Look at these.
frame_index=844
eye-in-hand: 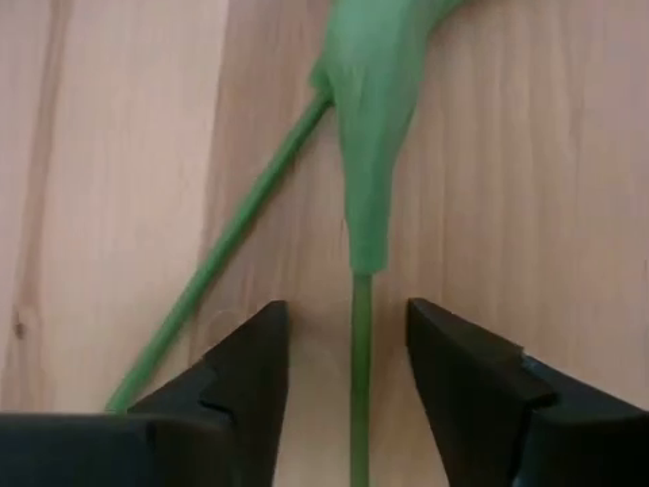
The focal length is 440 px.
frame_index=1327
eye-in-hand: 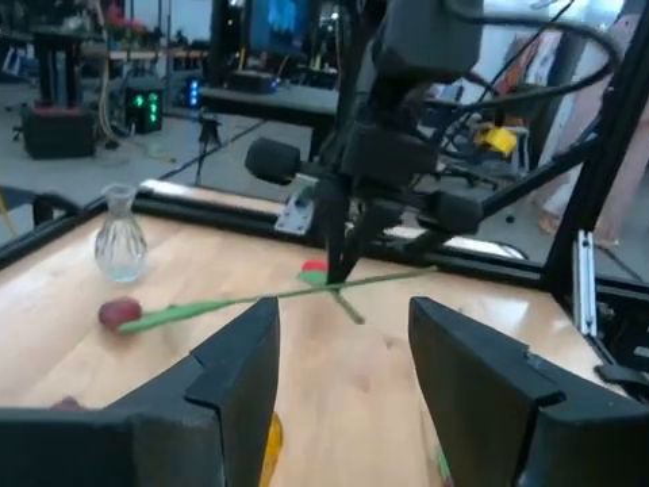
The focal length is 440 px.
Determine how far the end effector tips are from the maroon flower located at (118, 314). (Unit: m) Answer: About 0.383 metres.
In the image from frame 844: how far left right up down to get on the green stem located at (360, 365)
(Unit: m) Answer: 0.005 metres right / 0.014 metres down.
